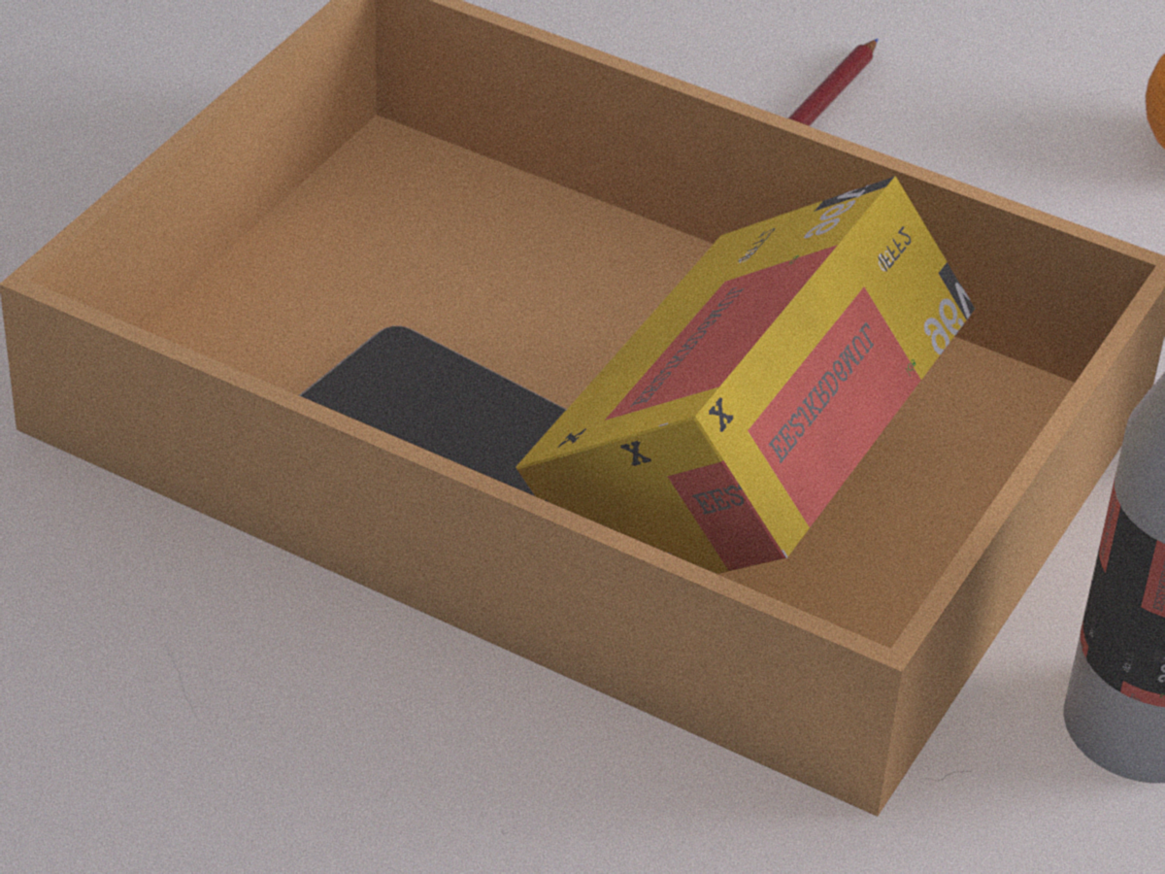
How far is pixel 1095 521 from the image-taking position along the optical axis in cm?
115.9

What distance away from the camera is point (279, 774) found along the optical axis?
1.045 m

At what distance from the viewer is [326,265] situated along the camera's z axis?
4.107 feet

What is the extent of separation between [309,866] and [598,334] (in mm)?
302

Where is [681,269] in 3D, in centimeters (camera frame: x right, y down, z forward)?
(4.2, -7.2, 126.0)

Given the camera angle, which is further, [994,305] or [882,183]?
[994,305]

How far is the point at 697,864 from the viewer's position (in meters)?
1.022

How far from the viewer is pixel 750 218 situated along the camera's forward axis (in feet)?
4.113

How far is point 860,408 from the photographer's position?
1.089 m

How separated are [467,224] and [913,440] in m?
0.225

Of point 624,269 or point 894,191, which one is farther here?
point 624,269

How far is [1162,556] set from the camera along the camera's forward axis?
38.92 inches

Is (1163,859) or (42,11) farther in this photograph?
(42,11)

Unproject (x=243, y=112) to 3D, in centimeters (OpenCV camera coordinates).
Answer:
(-14.1, -13.5, 122.4)

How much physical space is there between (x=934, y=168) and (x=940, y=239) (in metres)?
0.125

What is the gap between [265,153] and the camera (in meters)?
1.254

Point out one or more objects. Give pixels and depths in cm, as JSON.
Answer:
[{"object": "box", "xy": [757, 383], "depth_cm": 105.2}]

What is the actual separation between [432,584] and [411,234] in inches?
8.93
